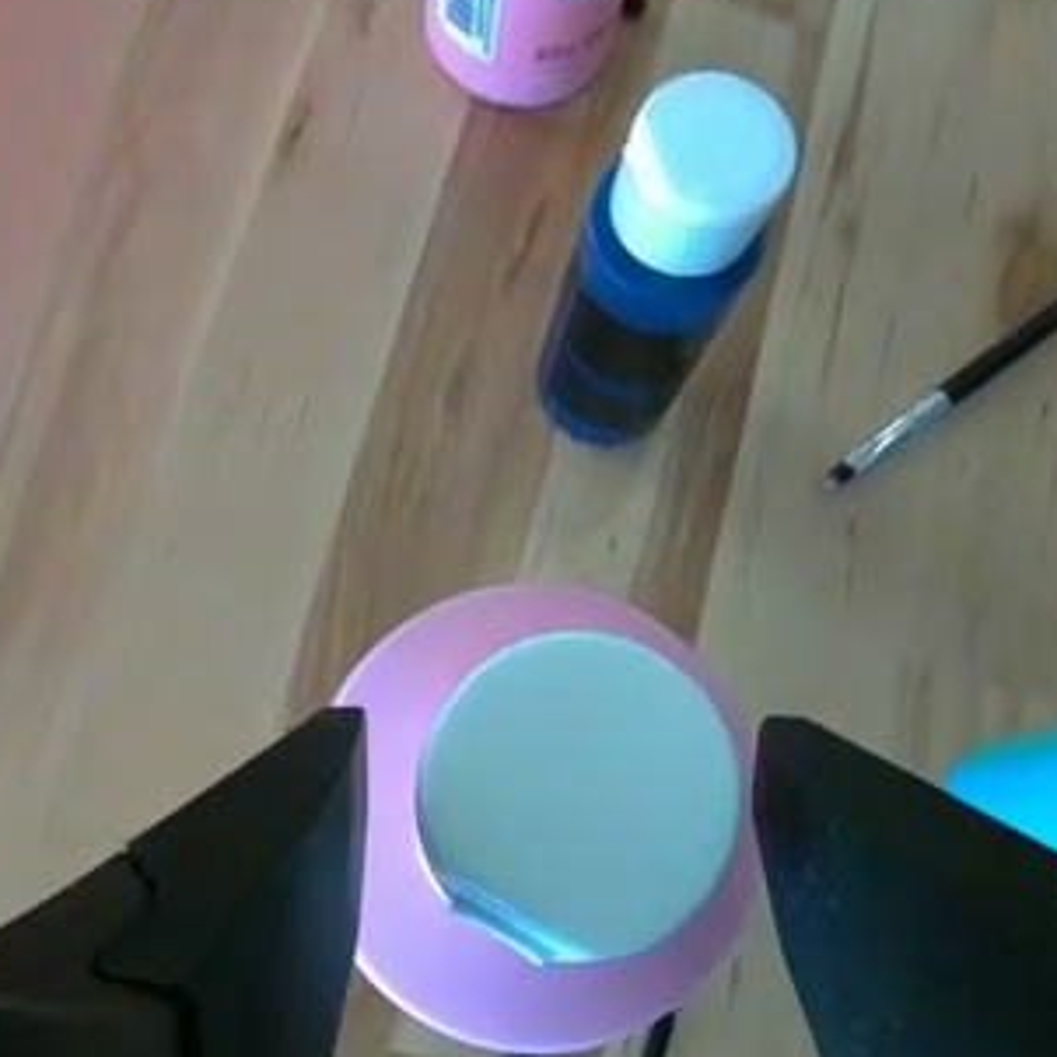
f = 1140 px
- nearer to lens (the pink bottle near <523, 1> / the tiny blue bottle near <694, 187>): tiny blue bottle
- true width of the tiny blue bottle near <694, 187> (meters): 0.031
